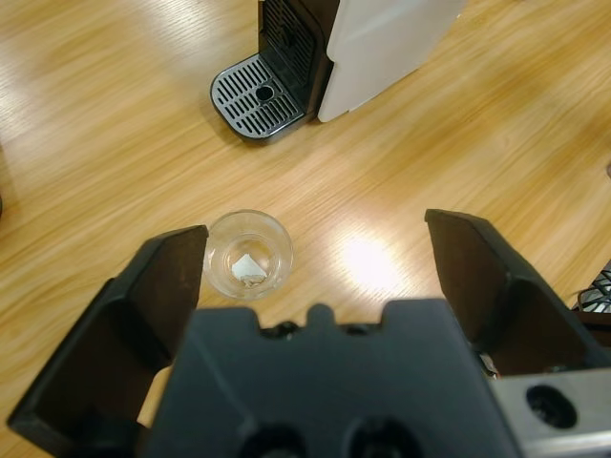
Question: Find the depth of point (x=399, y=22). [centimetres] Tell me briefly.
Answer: Estimated at 23.5 centimetres.

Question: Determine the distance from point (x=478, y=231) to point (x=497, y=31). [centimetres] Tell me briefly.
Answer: Around 50.2 centimetres, point to point.

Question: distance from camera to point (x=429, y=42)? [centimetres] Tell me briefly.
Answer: Depth: 31.2 centimetres.

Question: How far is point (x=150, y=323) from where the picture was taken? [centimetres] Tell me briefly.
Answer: It's roughly 8.4 centimetres from the lens.

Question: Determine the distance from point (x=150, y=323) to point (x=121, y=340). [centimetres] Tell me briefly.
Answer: That's roughly 0.8 centimetres.

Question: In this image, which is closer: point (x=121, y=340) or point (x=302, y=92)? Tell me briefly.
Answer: The closer one is point (x=121, y=340).

